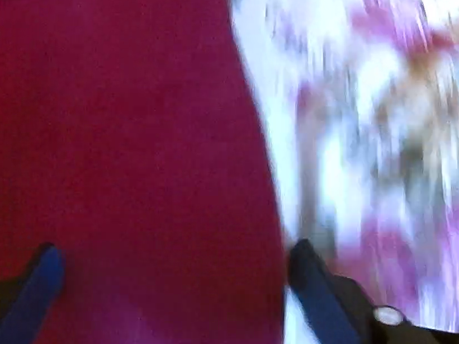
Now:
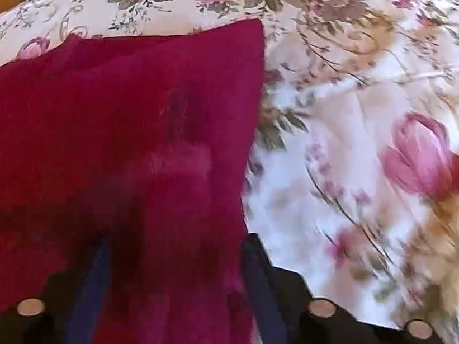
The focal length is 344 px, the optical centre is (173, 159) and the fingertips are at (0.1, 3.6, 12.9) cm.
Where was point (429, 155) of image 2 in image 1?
[405, 18]
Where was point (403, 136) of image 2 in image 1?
[373, 1]
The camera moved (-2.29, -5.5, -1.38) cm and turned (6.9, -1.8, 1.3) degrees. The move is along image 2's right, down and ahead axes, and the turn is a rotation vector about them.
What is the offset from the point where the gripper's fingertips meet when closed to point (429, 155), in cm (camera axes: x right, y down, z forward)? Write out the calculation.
Same point in image 1: (405, 18)
Lens distortion: too large to triangulate
Depth ≈ 15.4 cm
Right of the camera ≈ 14.4 cm
Down from the camera ≈ -0.2 cm
Offset = (right, down, depth) - fingertips = (14.4, -0.2, 15.4) - (0.1, 3.6, 12.9) = (14.3, -3.8, 2.5) cm
Would the fingertips close on that exact spot? no
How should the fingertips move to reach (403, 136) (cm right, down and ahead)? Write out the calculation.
Same point in image 1: (373, 1)
Lens distortion: too large to triangulate
Depth ≈ 16.5 cm
Right of the camera ≈ 13.2 cm
Down from the camera ≈ -1.3 cm
Offset = (right, down, depth) - fingertips = (13.2, -1.3, 16.5) - (0.1, 3.6, 12.9) = (13.1, -4.9, 3.6) cm
Would the fingertips close on that exact spot? no
